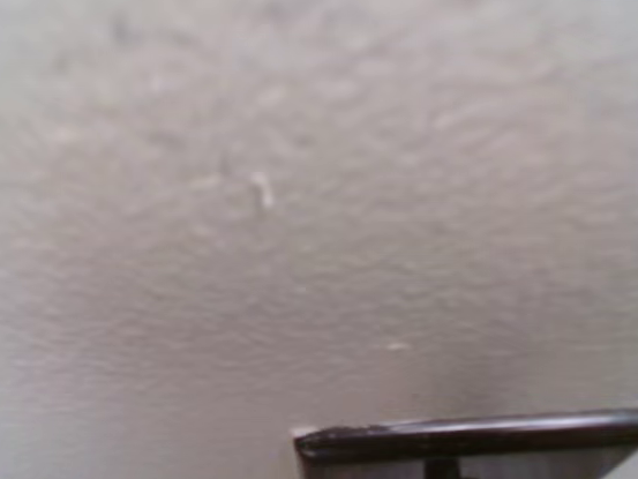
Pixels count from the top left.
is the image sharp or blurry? pretty blurry
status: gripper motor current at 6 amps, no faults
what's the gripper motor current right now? 6 amps
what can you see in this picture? there's a pale, bumpy surface that looks like a wall, and part of a shiny dark brown object.
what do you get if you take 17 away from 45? 45 minus 17 is 28.
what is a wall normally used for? enclosing or dividing a space
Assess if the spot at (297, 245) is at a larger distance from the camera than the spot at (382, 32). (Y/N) Y.
